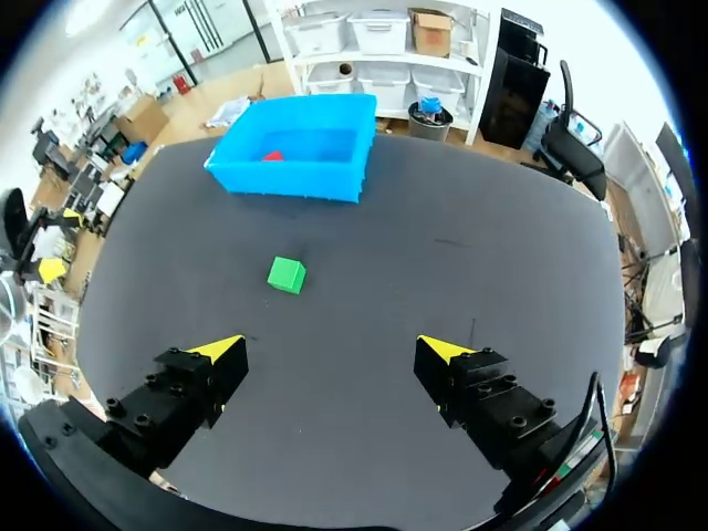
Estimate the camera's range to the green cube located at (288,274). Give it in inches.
9.4 in.
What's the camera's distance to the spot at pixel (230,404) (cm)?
21.6 cm.
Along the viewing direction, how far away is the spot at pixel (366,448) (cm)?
18.2 cm.
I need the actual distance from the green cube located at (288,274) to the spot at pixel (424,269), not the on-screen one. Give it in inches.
5.8 in.
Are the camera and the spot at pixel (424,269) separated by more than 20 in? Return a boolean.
False
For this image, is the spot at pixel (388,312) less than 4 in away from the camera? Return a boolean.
False
